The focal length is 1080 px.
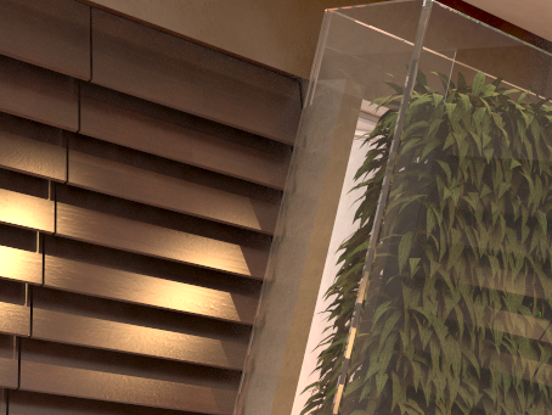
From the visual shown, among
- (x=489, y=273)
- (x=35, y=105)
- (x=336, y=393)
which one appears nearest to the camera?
(x=336, y=393)

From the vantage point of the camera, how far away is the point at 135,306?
4197 millimetres

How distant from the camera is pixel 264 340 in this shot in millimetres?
2421

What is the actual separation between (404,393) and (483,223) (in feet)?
1.36

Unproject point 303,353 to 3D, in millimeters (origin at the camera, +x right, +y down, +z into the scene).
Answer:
(59, 312, 2292)

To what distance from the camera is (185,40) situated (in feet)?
14.1

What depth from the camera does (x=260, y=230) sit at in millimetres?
4382

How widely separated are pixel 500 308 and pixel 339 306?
1.37 feet

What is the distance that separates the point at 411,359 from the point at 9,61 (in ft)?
7.12

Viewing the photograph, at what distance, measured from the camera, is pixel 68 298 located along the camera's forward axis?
403 cm

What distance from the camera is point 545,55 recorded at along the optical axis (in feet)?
7.96

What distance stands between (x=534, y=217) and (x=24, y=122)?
83.0 inches

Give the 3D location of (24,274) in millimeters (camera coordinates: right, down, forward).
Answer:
(-893, 239, 3856)

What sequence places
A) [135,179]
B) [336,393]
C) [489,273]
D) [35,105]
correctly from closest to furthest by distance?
[336,393]
[489,273]
[35,105]
[135,179]

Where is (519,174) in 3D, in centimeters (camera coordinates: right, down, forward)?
(55, -7, 241)

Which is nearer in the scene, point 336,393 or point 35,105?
point 336,393

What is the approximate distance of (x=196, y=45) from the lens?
433 centimetres

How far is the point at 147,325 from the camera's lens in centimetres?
419

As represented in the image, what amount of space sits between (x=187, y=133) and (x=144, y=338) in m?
0.82

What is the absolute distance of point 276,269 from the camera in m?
2.44

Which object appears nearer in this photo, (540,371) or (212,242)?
(540,371)

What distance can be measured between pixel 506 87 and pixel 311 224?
52 cm

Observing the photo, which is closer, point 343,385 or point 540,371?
point 343,385
